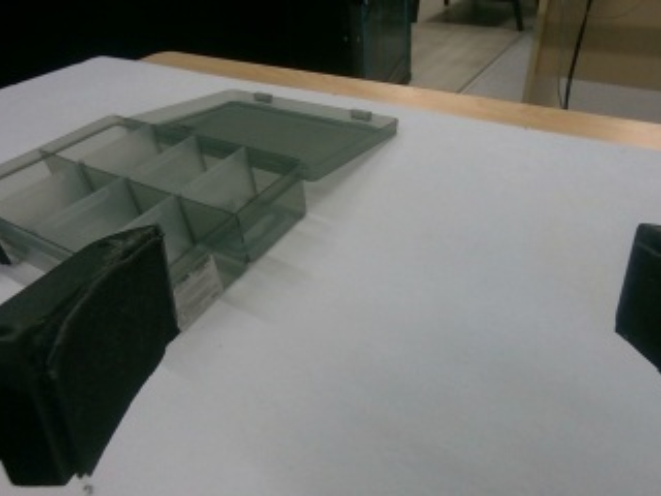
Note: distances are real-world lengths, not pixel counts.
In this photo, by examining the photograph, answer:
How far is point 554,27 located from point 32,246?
4.890 ft

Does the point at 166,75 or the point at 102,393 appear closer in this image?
the point at 102,393

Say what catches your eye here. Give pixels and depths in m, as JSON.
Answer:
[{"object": "dividers", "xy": [133, 187], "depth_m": 0.298}]

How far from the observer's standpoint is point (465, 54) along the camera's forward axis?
8.354 ft

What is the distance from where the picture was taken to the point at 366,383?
209 millimetres

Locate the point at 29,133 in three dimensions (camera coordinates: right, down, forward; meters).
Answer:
(-0.302, -0.116, 0.474)

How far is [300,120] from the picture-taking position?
1.384 ft

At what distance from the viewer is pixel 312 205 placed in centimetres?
32.7

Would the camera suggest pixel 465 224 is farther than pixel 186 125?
No

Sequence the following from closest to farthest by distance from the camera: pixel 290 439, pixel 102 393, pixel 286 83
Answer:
pixel 102 393, pixel 290 439, pixel 286 83

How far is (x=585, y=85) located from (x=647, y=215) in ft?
4.258

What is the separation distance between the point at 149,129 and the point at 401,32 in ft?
6.205

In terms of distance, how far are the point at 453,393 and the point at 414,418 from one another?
0.071ft

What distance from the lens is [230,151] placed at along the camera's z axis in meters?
0.330

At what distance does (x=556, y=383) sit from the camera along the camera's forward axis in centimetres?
19.6

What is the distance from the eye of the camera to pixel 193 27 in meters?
1.085

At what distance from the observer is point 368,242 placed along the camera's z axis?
0.943 feet

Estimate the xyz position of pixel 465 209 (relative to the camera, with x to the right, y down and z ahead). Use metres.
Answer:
(0.094, -0.026, 0.304)
